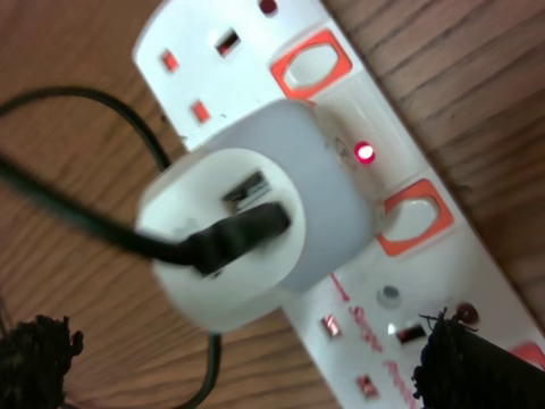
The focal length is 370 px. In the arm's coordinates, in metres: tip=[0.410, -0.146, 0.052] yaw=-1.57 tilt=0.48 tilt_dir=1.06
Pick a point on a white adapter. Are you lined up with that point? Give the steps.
White adapter: at (268, 160)
Spot straight below the gripper: (261, 325)
Gap right in the image ~ 0.004 m
Gap up in the image ~ 0.046 m
Image right, in the arm's axes = (cos(yaw), sin(yaw)) = (cos(-1.57), sin(-1.57)) = (0.001, -1.000)
Image up, in the arm's axes = (-sin(yaw), cos(yaw)) = (1.000, 0.001)
Move = gap right * image right + gap up * image up = 0.004 * (0.001, -1.000) + 0.046 * (1.000, 0.001) = (0.046, -0.004) m
Goal = tip + move = (0.410, -0.146) + (0.046, -0.004) = (0.456, -0.150) m
Length of the move = sqrt(0.046**2 + (-0.004)**2) = 0.046 m
Lined up (within 0.02 m)? 0.046 >= 0.02, so no
